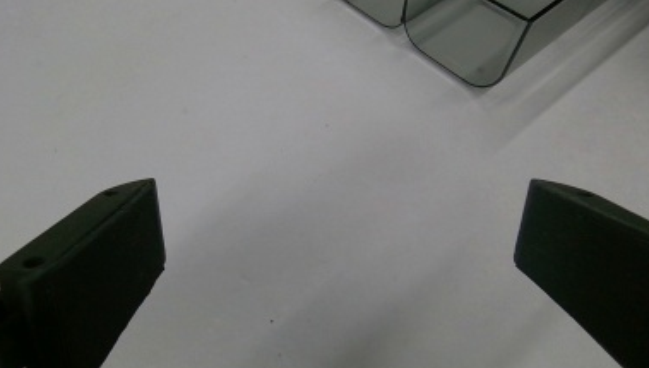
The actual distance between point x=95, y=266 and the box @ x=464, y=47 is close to 17 cm.
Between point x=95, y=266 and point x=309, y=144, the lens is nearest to point x=95, y=266.
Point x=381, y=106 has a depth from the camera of 19 cm.
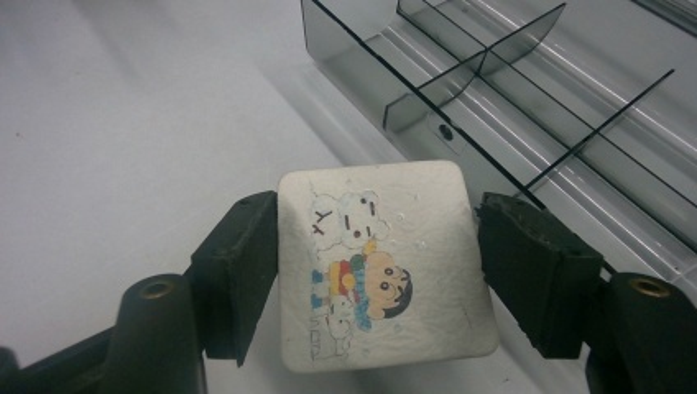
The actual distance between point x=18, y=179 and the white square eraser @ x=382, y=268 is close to 17 cm.
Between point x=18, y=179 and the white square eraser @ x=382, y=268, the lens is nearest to the white square eraser @ x=382, y=268.
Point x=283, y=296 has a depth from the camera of 9 cm.
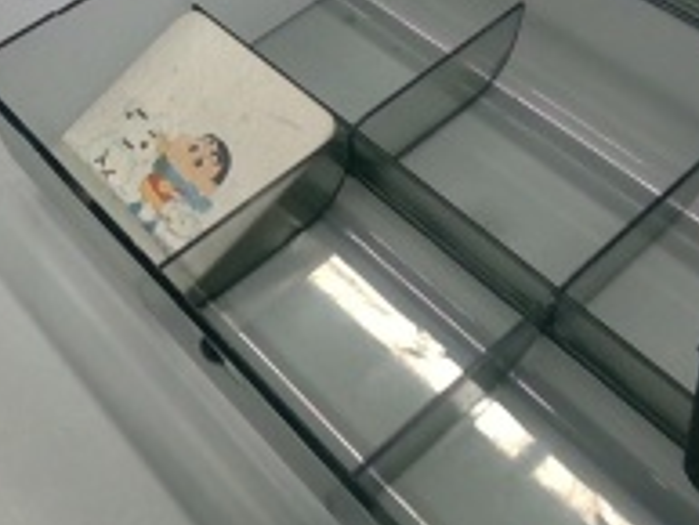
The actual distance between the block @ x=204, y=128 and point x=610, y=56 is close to 12 cm.
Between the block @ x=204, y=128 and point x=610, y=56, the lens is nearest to the block @ x=204, y=128.
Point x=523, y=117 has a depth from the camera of 22 cm.
